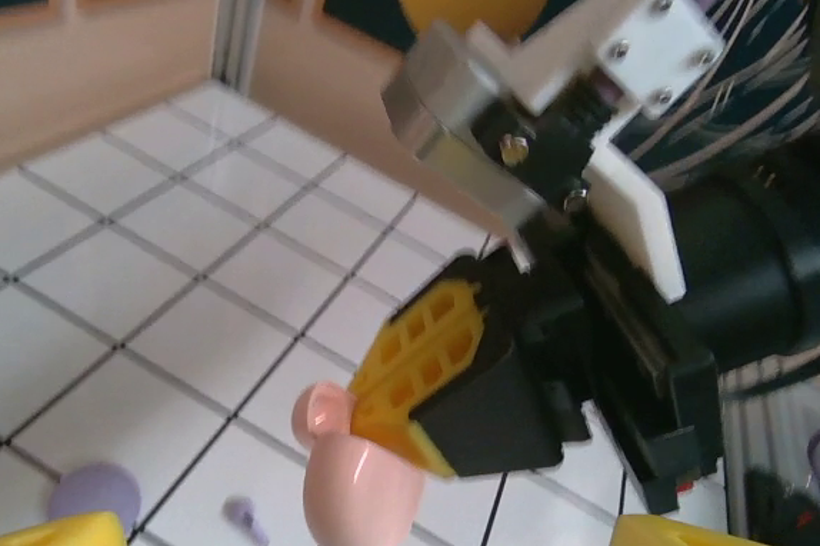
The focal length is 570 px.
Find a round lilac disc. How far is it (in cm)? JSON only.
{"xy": [97, 488], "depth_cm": 32.4}
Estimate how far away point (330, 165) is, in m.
0.67
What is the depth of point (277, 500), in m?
0.38
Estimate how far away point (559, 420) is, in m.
0.18
